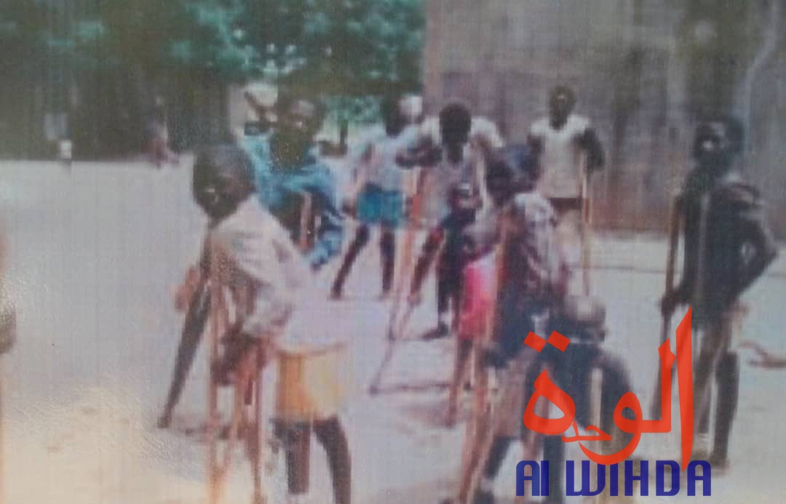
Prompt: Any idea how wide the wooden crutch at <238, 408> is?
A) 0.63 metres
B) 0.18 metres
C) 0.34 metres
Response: B)

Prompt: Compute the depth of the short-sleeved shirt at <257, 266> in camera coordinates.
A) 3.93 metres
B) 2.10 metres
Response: A)

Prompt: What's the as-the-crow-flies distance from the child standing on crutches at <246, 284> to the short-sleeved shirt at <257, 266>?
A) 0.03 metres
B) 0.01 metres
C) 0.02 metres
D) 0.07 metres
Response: D)

